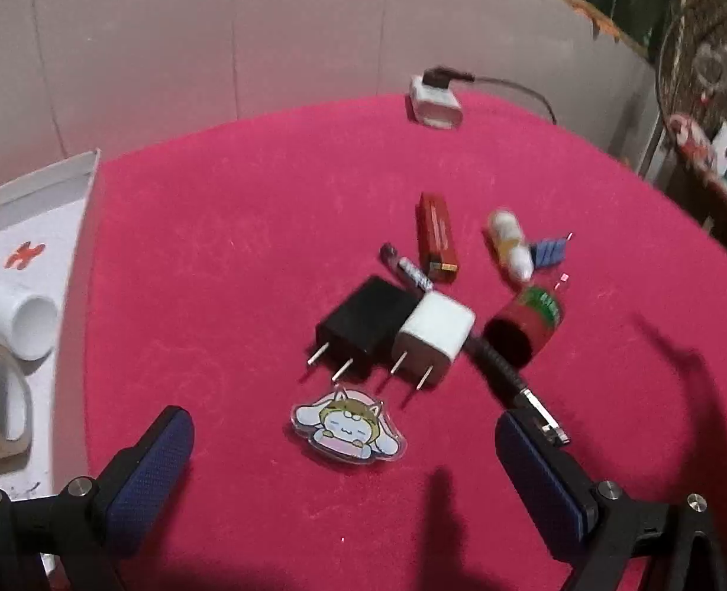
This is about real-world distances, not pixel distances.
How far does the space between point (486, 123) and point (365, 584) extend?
18.66 inches

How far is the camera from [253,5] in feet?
0.888

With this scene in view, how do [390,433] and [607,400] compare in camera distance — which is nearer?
[390,433]

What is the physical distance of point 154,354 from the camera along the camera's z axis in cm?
15.2

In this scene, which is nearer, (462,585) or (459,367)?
(462,585)

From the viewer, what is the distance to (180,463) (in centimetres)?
9.4

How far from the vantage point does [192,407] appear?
138mm

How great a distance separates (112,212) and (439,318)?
0.248 metres

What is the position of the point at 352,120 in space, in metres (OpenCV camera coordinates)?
(-0.010, -0.190, 0.364)

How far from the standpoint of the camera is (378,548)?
0.108m

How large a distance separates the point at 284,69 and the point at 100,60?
0.658 feet

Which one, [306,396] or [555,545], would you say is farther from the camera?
[306,396]

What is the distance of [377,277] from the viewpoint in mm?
173

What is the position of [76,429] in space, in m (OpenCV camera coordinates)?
(-0.117, 0.054, 0.106)

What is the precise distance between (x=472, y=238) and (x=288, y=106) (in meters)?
0.281

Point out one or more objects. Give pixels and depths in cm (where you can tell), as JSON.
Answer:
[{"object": "red-green can", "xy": [526, 321], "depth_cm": 15.2}, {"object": "white tray", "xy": [80, 258], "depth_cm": 15.3}, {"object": "small white bottle", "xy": [510, 246], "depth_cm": 21.1}, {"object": "white power strip", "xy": [435, 104], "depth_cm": 36.1}, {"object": "red lighter", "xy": [438, 237], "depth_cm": 21.2}, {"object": "cartoon acrylic charm", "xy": [347, 429]}]

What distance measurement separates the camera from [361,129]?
34.9cm

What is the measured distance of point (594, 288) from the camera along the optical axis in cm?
21.8
